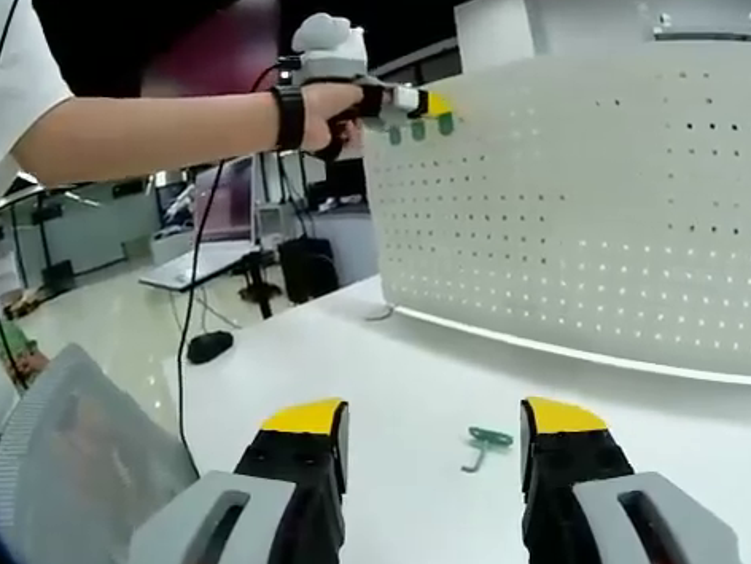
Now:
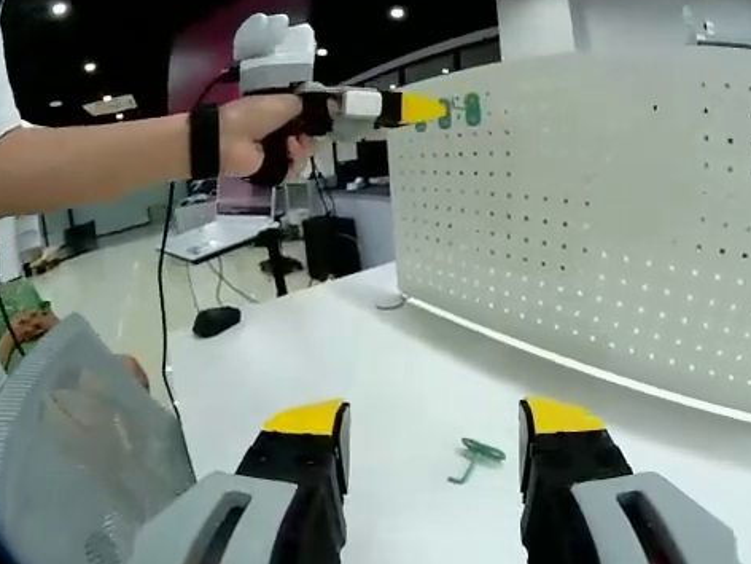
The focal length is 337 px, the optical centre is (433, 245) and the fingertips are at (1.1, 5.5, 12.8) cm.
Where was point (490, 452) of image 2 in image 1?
[498, 438]
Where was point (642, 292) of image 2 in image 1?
[621, 274]
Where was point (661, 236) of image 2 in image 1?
[634, 220]
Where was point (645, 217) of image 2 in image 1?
[617, 204]
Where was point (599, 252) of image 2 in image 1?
[577, 242]
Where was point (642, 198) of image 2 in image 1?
[612, 187]
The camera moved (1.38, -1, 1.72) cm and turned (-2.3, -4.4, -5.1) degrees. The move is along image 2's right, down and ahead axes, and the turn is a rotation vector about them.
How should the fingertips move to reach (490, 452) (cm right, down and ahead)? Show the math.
Same point in image 1: (498, 438)
Lens distortion: too large to triangulate
Estimated depth: about 25.3 cm
Right of the camera: about 5.1 cm
Down from the camera: about 18.2 cm
Offset = (right, down, depth) - fingertips = (5.1, 18.2, 25.3) - (1.1, 5.5, 12.8) = (4.0, 12.7, 12.5) cm
Would closing now pinch that exact spot? no
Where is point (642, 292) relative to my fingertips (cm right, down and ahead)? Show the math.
Same point in image 1: (621, 274)
Lens distortion: too large to triangulate
Estimated depth: about 30.1 cm
Right of the camera: about 21.8 cm
Down from the camera: about 4.9 cm
Offset = (right, down, depth) - fingertips = (21.8, 4.9, 30.1) - (1.1, 5.5, 12.8) = (20.7, -0.6, 17.3) cm
Would closing now pinch that exact spot? no
